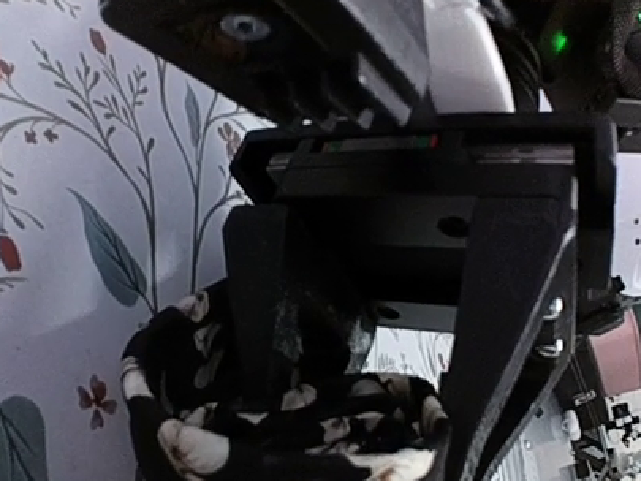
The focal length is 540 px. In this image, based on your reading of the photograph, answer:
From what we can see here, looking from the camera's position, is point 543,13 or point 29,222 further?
point 543,13

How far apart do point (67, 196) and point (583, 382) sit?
34.46 inches

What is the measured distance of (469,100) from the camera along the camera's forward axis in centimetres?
12.0

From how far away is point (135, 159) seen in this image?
0.153 meters

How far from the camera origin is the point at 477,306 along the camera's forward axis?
9.9 centimetres

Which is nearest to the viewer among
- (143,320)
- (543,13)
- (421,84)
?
(421,84)

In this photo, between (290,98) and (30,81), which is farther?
(30,81)

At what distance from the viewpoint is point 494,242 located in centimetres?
10.1

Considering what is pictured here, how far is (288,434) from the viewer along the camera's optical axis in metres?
0.093

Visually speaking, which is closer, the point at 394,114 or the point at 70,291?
the point at 394,114

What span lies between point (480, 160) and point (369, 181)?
0.083 ft

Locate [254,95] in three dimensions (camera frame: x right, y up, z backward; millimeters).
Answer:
(-11, 24, -88)

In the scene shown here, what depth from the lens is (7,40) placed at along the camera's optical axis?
121 mm

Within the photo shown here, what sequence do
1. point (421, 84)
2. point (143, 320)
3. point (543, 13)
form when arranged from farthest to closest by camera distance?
point (543, 13) → point (143, 320) → point (421, 84)

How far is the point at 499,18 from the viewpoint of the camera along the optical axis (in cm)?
10.6

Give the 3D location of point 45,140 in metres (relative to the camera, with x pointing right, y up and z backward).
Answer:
(-0.070, 0.026, -0.124)

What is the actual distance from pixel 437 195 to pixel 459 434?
0.161ft

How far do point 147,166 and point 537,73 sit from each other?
125 mm

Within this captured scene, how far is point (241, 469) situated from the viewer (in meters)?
0.068

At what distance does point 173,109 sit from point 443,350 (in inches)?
9.54

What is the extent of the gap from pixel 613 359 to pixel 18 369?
35.51 inches

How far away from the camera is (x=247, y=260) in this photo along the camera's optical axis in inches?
4.93

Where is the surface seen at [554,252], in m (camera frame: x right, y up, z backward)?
(0.044, -0.002, -0.095)
